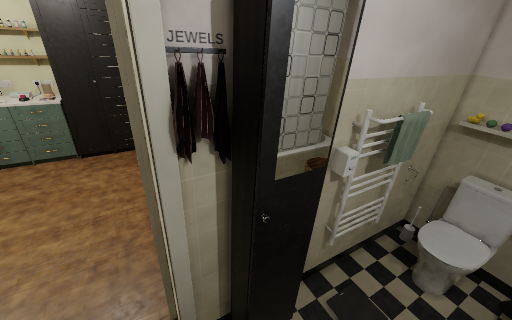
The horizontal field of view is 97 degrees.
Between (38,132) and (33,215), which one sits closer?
(33,215)

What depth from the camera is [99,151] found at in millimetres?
3288

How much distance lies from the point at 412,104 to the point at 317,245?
44.81 inches

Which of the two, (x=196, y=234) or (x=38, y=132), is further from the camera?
(x=38, y=132)

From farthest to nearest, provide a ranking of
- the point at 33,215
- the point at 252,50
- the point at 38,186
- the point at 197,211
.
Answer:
the point at 38,186
the point at 33,215
the point at 197,211
the point at 252,50

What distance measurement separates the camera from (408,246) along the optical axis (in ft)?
7.08

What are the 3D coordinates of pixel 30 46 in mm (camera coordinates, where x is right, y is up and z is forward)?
(-2813, 1416, 2864)

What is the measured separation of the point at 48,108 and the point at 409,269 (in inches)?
167.23

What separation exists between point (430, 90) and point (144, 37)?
170.5cm

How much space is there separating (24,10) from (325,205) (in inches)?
157.03

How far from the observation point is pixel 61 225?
2142mm

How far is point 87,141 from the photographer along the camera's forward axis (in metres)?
3.17

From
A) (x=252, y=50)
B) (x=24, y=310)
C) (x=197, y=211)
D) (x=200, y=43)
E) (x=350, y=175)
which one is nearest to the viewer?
(x=252, y=50)

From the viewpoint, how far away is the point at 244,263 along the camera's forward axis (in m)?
1.05

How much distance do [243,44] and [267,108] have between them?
21.0cm

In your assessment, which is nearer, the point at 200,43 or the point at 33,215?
the point at 200,43

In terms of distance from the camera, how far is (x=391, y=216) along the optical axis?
2.15 meters

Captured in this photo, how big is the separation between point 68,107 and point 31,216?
139.9cm

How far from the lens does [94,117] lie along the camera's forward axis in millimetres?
3087

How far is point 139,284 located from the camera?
1.69 m

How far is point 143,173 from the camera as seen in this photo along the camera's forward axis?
97.5 cm

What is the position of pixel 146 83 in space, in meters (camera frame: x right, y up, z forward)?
(-0.316, 0.221, 0.662)

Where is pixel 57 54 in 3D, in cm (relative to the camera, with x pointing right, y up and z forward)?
(-228.6, 121.5, 264.4)
